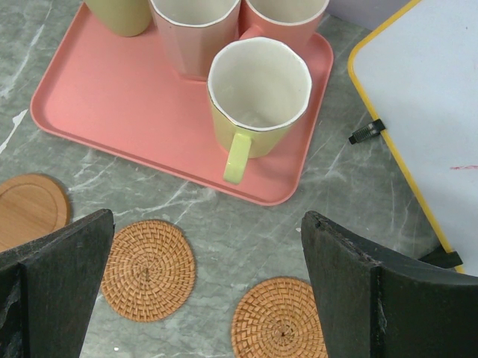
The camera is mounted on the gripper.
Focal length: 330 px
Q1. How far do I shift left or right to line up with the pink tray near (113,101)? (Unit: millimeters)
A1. 116 mm left.

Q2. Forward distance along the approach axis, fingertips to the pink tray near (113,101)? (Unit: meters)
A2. About 0.224 m.

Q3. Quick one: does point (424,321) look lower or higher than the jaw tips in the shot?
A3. Lower.

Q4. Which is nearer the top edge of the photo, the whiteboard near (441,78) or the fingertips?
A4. The whiteboard near (441,78).

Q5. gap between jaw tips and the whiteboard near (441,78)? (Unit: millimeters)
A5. About 278 mm.

